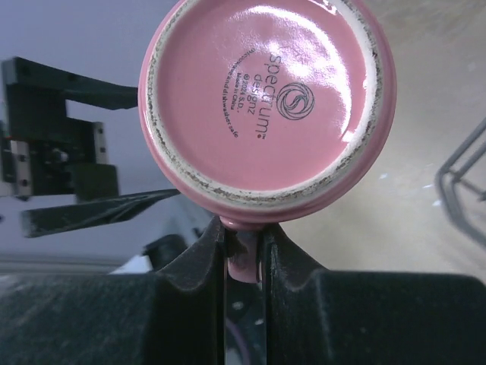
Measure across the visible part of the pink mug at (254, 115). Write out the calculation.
True size ≈ 8.3 cm
Edges: (140, 115), (392, 115)
Size in pixels = 392 − 140 = 252 px
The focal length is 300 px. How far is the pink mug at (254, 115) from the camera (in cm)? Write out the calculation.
Depth = focal length × true size / size in pixels = 300 × 8.3 / 252 = 9.9 cm
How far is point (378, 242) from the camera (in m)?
0.370
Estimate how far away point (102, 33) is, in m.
0.533
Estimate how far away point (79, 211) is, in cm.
25.0
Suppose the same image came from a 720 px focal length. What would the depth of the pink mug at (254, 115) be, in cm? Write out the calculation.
Depth = focal length × true size / size in pixels = 720 × 8.3 / 252 = 23.7 cm
